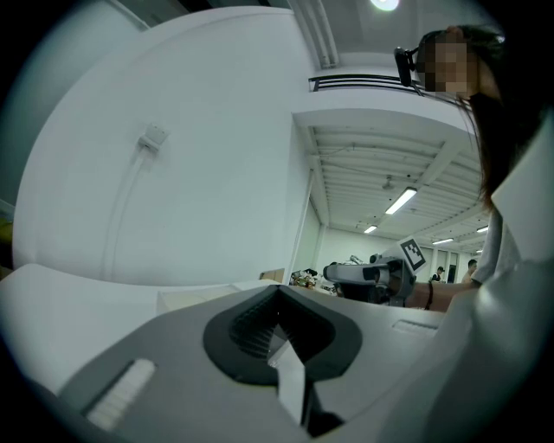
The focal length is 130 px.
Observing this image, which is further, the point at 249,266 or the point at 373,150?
the point at 373,150

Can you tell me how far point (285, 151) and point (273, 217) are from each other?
0.712 metres

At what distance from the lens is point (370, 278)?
175 mm

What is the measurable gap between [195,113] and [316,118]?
1.346 meters

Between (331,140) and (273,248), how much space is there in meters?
1.864

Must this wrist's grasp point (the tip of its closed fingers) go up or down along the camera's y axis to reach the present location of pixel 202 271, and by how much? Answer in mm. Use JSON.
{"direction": "down", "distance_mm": 219}

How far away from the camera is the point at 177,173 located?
448mm

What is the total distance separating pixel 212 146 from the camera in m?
0.566

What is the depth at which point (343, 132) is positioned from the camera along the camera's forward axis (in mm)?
1586

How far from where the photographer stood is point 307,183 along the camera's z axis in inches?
90.78

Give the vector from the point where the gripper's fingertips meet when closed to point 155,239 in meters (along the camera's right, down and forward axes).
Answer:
(-0.485, 0.018, 0.290)

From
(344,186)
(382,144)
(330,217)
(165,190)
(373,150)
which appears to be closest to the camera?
(165,190)

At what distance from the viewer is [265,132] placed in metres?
0.926

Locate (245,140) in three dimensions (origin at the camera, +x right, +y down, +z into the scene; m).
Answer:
(-0.205, -0.525, 0.759)

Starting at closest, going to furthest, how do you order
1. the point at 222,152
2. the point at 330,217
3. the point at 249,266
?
1. the point at 222,152
2. the point at 249,266
3. the point at 330,217

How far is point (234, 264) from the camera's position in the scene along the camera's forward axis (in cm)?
86.3

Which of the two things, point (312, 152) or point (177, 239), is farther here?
point (312, 152)

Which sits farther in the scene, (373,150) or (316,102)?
(373,150)

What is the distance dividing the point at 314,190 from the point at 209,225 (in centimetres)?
300.8

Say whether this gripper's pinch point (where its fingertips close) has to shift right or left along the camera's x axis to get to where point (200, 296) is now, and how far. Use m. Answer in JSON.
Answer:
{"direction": "left", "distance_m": 0.212}

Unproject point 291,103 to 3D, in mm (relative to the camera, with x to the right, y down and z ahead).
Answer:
(167, -1381, 1216)

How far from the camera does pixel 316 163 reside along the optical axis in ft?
7.089

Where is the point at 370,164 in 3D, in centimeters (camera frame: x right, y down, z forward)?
(169.1, -102.5, 197.2)

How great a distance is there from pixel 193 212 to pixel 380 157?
2636 millimetres

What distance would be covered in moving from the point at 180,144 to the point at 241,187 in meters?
0.444

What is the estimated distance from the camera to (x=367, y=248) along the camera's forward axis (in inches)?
203.11

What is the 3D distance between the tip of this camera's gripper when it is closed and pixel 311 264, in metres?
6.093
